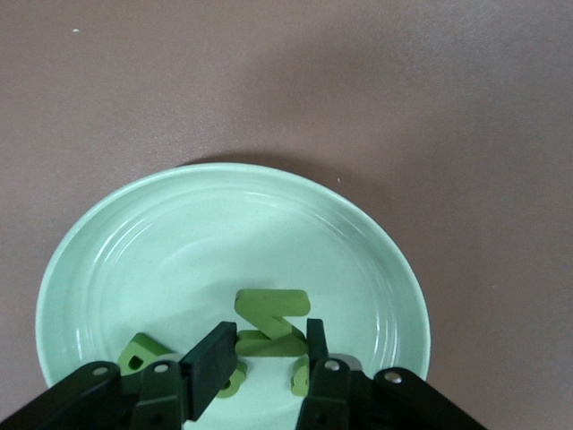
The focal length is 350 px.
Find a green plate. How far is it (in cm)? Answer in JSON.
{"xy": [158, 260], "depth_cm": 18.7}
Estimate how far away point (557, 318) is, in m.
0.20
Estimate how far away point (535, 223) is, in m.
0.18
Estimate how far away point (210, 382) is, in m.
0.12
